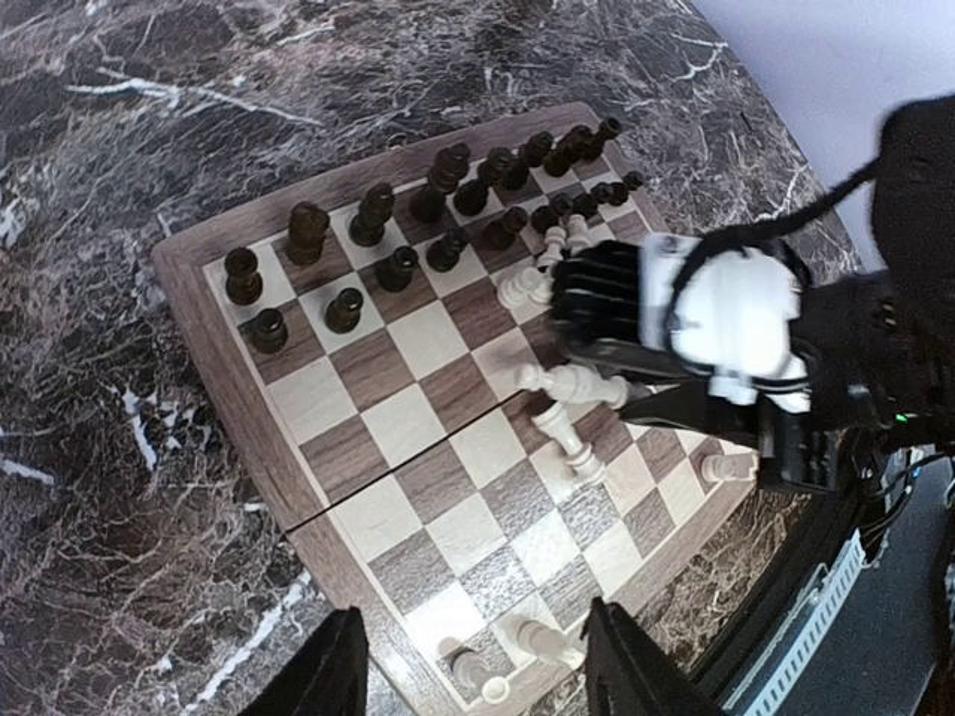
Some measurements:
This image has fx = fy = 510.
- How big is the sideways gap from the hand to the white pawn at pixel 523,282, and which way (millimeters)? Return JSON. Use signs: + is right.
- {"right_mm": 24}
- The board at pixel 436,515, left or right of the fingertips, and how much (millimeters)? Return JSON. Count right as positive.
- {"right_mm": -16}
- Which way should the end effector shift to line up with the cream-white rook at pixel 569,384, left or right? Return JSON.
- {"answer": "right"}
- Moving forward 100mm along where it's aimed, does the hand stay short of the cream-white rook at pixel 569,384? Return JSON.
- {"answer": true}
